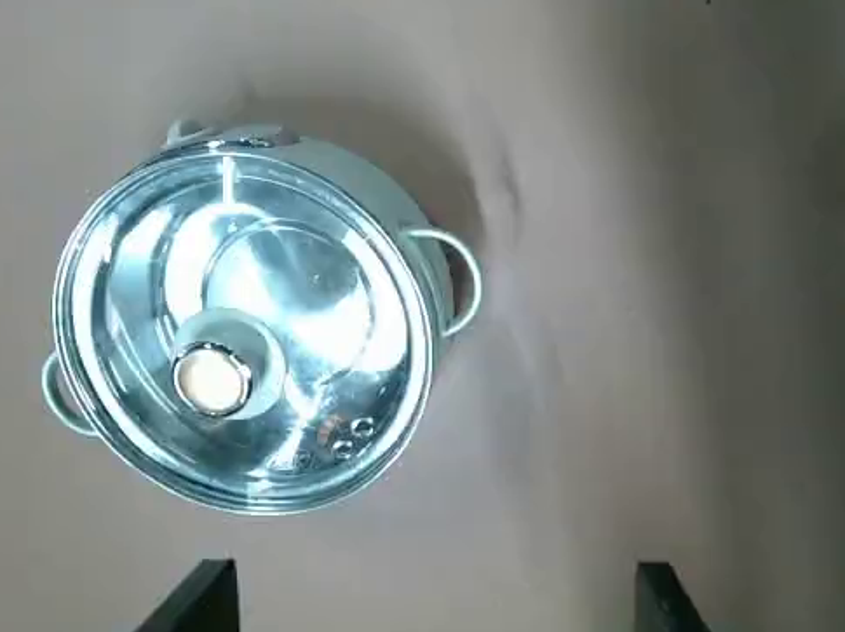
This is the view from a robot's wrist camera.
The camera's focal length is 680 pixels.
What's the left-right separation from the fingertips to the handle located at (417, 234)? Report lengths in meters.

0.037 meters left.

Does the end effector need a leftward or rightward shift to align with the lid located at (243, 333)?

Left.

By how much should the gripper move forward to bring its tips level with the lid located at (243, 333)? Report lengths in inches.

9.8 inches.

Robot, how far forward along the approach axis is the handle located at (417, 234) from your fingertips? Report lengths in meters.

0.310 meters.

